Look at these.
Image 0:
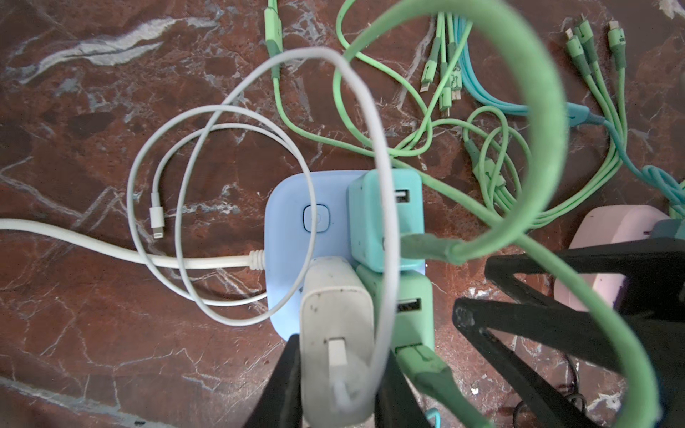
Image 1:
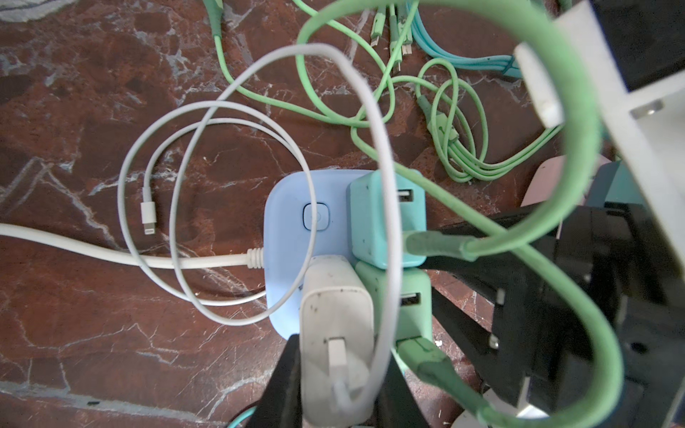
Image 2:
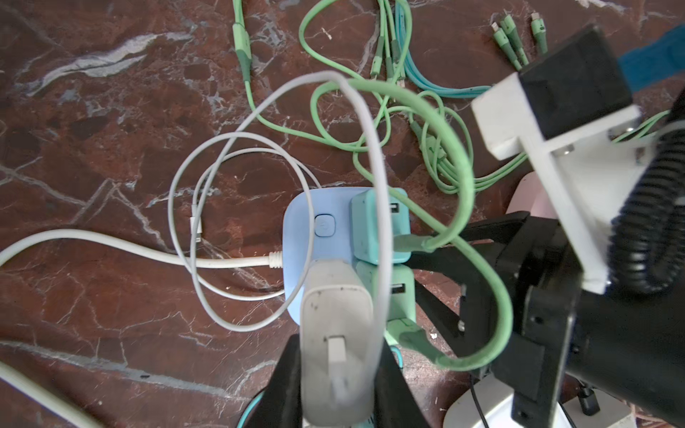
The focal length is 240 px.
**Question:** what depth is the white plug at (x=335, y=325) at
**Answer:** 77 mm

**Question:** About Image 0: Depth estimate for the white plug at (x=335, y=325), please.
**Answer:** 78 mm

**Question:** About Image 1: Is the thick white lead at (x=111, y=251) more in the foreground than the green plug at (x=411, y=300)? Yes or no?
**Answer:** No

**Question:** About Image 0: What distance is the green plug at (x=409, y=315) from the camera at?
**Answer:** 101 mm

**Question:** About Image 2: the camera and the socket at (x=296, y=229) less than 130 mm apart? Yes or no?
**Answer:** No

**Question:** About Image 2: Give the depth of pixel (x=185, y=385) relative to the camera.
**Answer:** 189 mm

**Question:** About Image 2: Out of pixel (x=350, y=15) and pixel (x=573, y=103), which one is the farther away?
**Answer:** Pixel (x=350, y=15)

